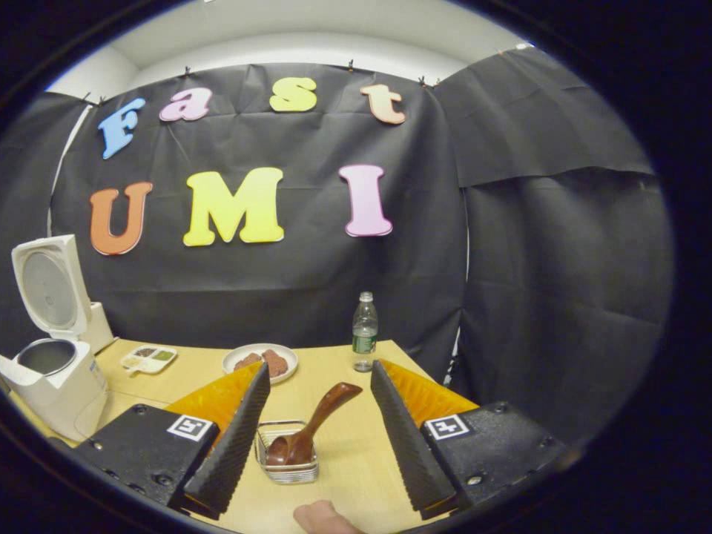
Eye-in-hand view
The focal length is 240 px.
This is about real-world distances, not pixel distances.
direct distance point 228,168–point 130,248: 49 cm
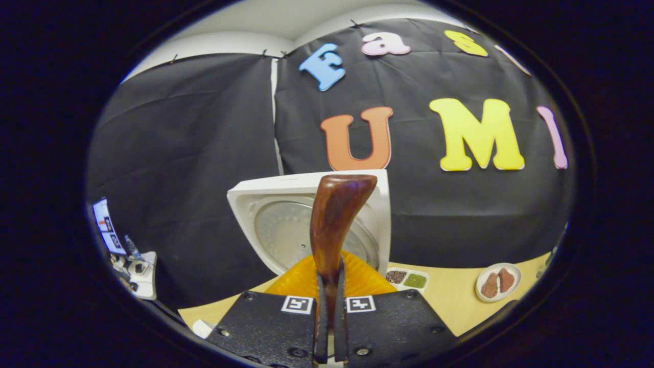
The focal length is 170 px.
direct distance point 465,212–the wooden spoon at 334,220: 57 cm
